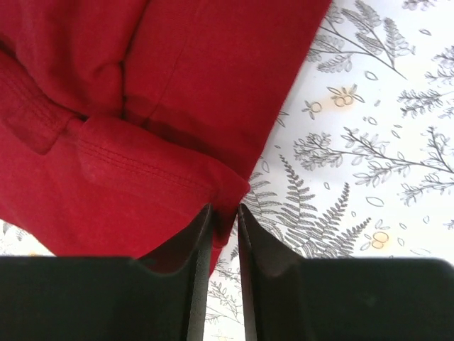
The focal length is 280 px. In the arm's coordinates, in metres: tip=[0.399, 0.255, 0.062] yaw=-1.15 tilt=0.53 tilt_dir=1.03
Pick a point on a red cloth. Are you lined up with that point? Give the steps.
Red cloth: pixel (139, 106)
Where the gripper would land: (225, 208)
Offset right in the image ~ -0.070 m
Offset up in the image ~ 0.044 m
Image right, in the arm's axes = (cos(yaw), sin(yaw)) = (cos(-1.15), sin(-1.15)) = (0.408, -0.913)
Image up, in the arm's axes = (-sin(yaw), cos(yaw)) = (0.913, 0.408)
Move = offset right * image right + offset up * image up = -0.070 * (0.408, -0.913) + 0.044 * (0.913, 0.408) = (0.012, 0.082) m
Target = tip + move = (0.399, 0.255) + (0.012, 0.082) = (0.411, 0.337) m
Distance to move = sqrt(0.012**2 + 0.082**2) = 0.083 m
Lined up (within 0.02 m)? 0.083 >= 0.02, so no
